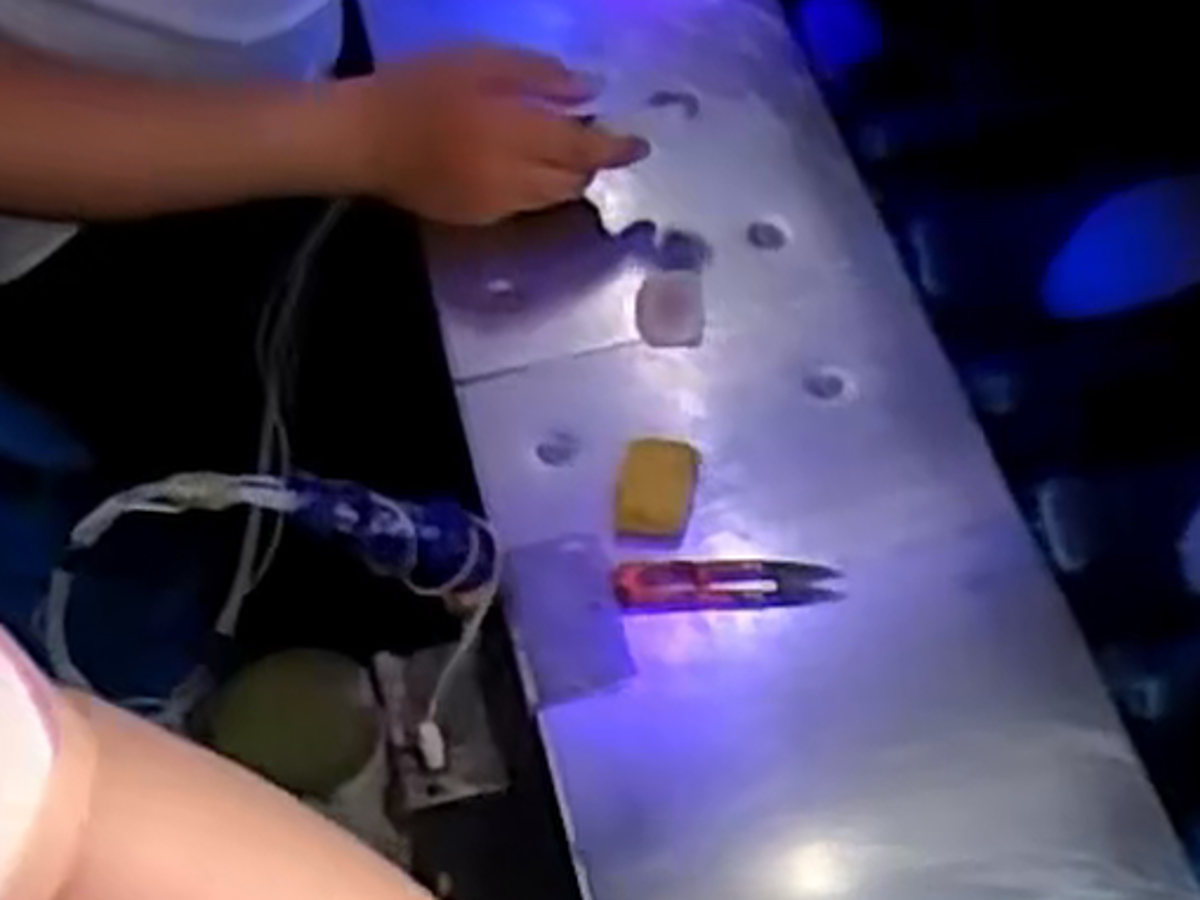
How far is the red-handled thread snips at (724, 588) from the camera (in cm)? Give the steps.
Edges: (611, 585), (836, 588)
Real span ≈ 10.2 cm
Span in the image = √((836 − 611)² + (588 − 585)²) = 225 px
Focal length ≈ 1820 px
Depth = focal length × real span / span in the image = 1820 × 10.2 / 225 = 82.5 cm
